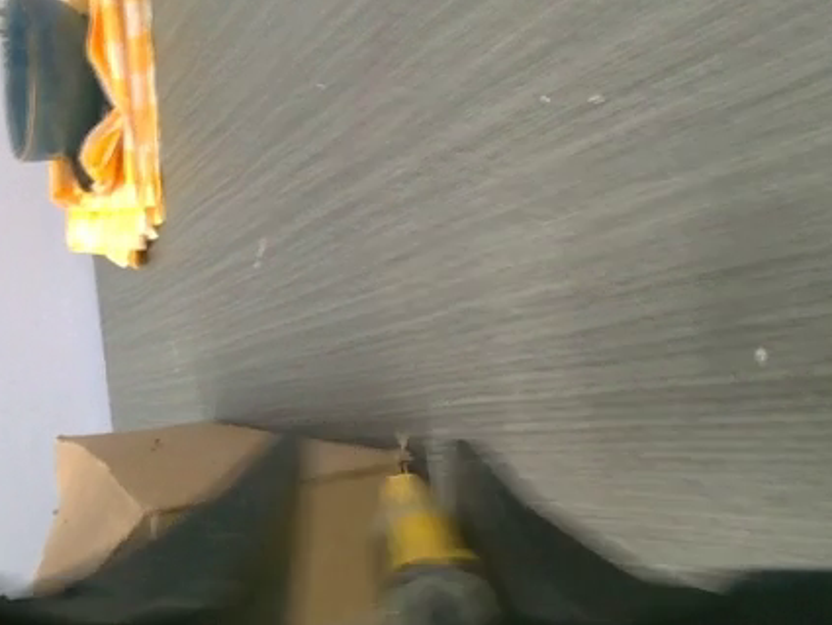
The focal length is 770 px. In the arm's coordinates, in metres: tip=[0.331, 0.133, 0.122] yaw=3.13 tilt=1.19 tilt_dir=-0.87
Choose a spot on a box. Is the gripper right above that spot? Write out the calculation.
Box: at (126, 482)
Where the gripper would land: (714, 410)
Gap right in the picture ~ -0.177 m
Gap up in the picture ~ -0.044 m
Picture right, in the arm's axes = (cos(yaw), sin(yaw)) = (cos(3.13), sin(3.13)) = (-1.000, 0.012)
Picture up, in the arm's axes = (-sin(yaw), cos(yaw)) = (-0.012, -1.000)
Move = gap right * picture right + gap up * picture up = -0.177 * (-1.000, 0.012) + (-0.044) * (-0.012, -1.000) = (0.178, 0.042) m
Target = tip + move = (0.331, 0.133) + (0.178, 0.042) = (0.509, 0.175) m
Length of the move = sqrt(0.178**2 + 0.042**2) = 0.183 m
Lined up (within 0.02 m)? 0.183 >= 0.02, so no
